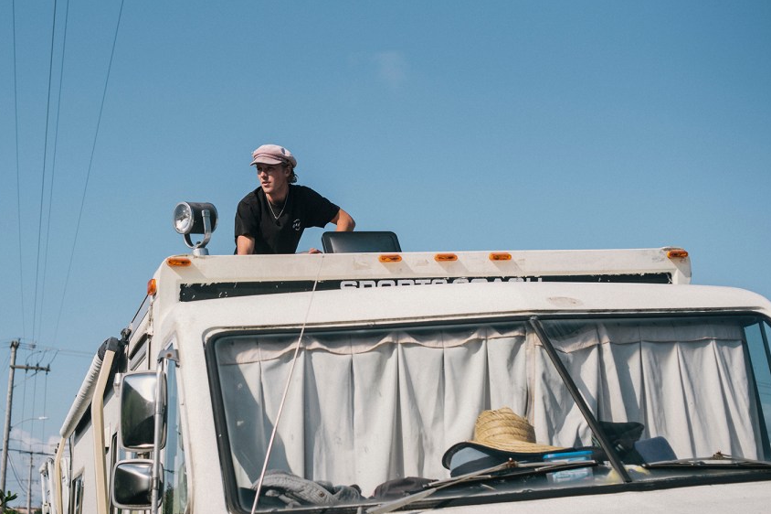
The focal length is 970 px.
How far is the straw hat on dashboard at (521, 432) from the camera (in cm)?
402.3
